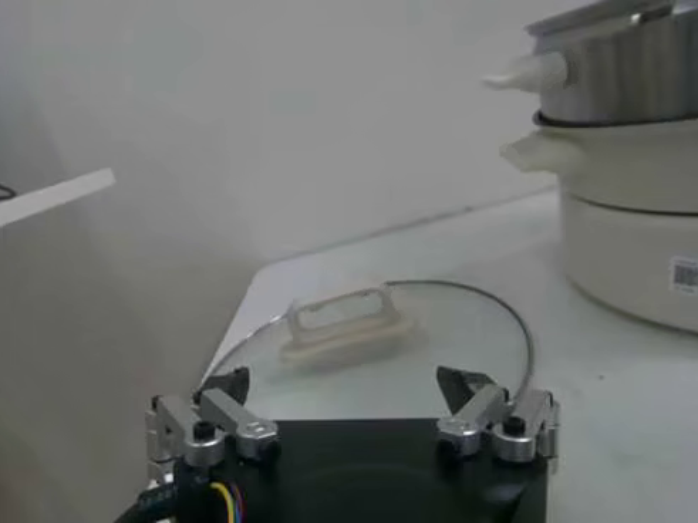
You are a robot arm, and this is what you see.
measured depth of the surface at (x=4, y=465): 35 inches
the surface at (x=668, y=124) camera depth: 11 inches
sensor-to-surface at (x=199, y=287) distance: 30 inches
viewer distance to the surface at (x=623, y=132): 12 inches
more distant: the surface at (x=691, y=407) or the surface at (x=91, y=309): the surface at (x=91, y=309)
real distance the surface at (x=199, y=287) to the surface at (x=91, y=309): 8 inches
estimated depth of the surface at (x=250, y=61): 25 inches
